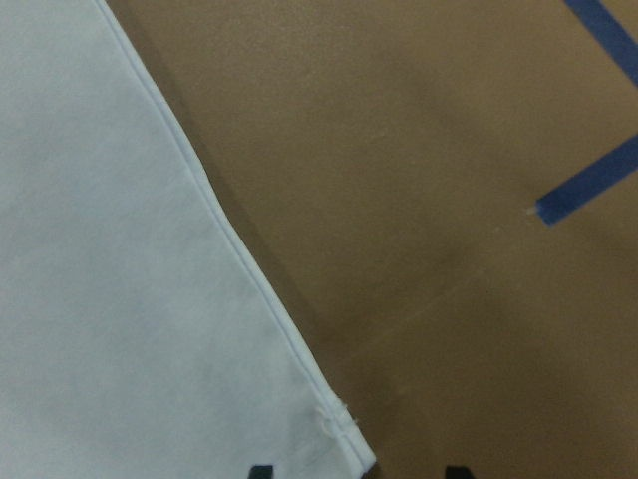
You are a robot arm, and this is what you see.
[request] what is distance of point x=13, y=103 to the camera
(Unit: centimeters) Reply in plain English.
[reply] Point x=13, y=103 sits 19.2 centimeters from the camera.
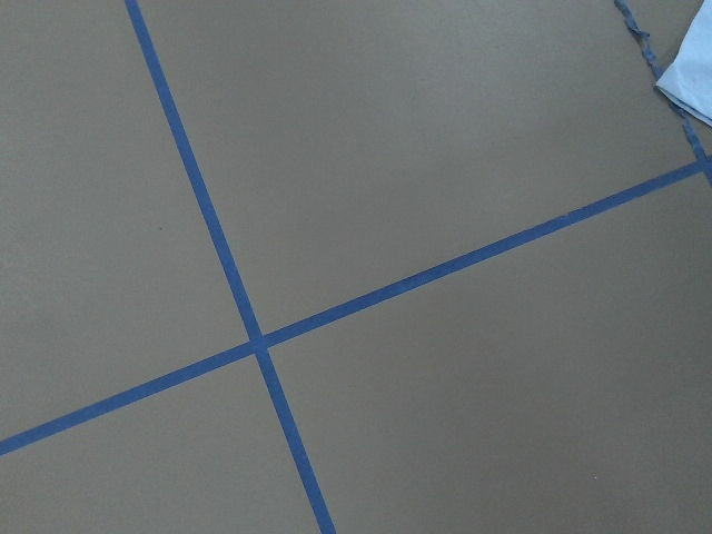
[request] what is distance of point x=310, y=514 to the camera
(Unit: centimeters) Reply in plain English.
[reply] Point x=310, y=514 sits 37.7 centimeters from the camera.
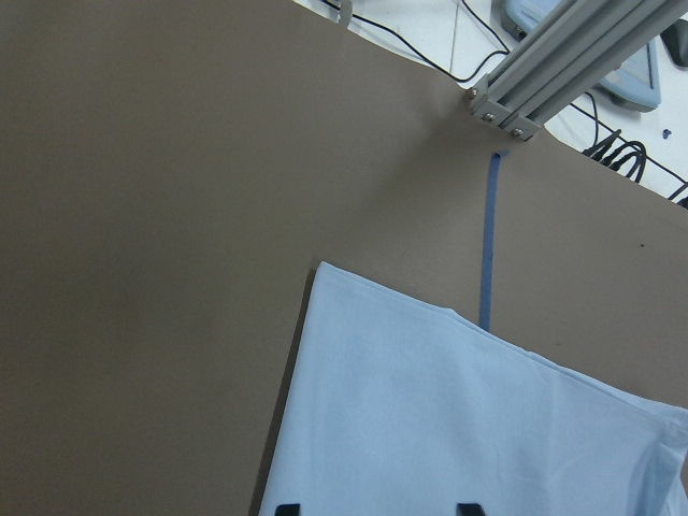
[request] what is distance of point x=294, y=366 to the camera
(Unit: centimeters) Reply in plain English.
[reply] Point x=294, y=366 sits 29.9 centimeters from the camera.
